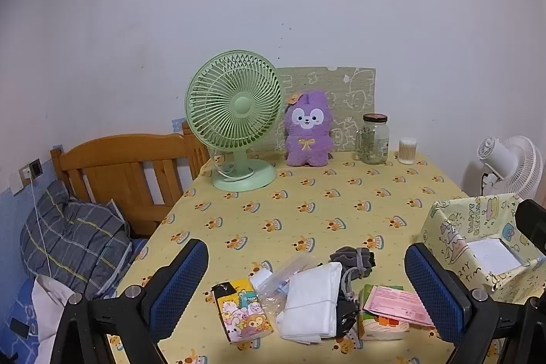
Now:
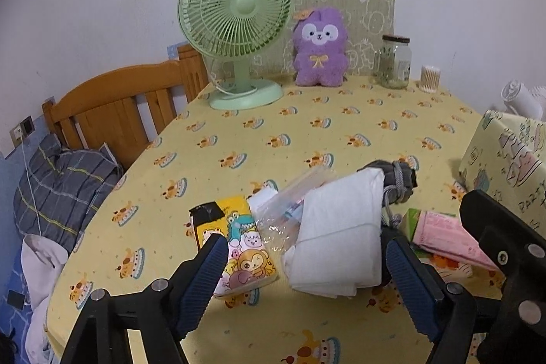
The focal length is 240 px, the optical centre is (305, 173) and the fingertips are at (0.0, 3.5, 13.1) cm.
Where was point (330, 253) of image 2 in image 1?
[304, 317]
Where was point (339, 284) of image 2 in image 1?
[310, 335]
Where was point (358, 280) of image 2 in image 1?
[321, 334]
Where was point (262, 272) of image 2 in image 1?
[262, 328]
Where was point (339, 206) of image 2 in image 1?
[311, 288]
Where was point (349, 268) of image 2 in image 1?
[316, 326]
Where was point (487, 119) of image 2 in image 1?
[433, 210]
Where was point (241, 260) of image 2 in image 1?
[248, 321]
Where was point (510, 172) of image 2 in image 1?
[446, 253]
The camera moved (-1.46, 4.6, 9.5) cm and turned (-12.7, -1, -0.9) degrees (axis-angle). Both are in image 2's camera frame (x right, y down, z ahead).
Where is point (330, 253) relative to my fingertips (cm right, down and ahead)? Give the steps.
Same point in image 1: (304, 317)
Lens distortion: large, but it mostly cancels out here
Corrected for the turn = (304, 317) rotated by (12.7, 1, 0.9) degrees = (306, 252)
Shift in x = 306 - 330 = -24 px
Pixels from centre = 306 - 305 = 1 px
Depth = (focal length · move right - pixels from centre · move ahead) / shift = (240 · (-1.46) - 1 · 9.5) / (-24) = (-350.4 - 9.5) / (-24) = -359.9 / (-24) = 15.0 cm
Right of the camera ≈ 1.6 cm
Down from the camera ≈ 5.3 cm
Offset = (right, down, depth) - fingertips = (1.6, 5.3, 15.0) - (0.0, 3.5, 13.1) = (1.6, 1.8, 1.9) cm
If I closed now, would that point be between the fingertips? no
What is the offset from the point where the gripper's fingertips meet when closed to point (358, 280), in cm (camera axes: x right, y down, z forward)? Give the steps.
Same point in image 1: (321, 334)
Lens distortion: large, but it mostly cancels out here
Corrected for the turn = (321, 334) rotated by (12.7, 1, 0.9) degrees = (321, 266)
Shift in x = 321 - 358 = -37 px
Pixels from centre = 321 - 305 = 16 px
Depth = (focal length · move right - pixels from centre · move ahead) / shift = (240 · (-1.46) - 16 · 9.5) / (-37) = (-350.4 - 152) / (-37) = -502.4 / (-37) = 13.6 cm
Right of the camera ≈ 3.3 cm
Down from the camera ≈ 6.7 cm
Offset = (right, down, depth) - fingertips = (3.3, 6.7, 13.6) - (0.0, 3.5, 13.1) = (3.3, 3.2, 0.5) cm
If I closed now, would that point be between the fingertips? no
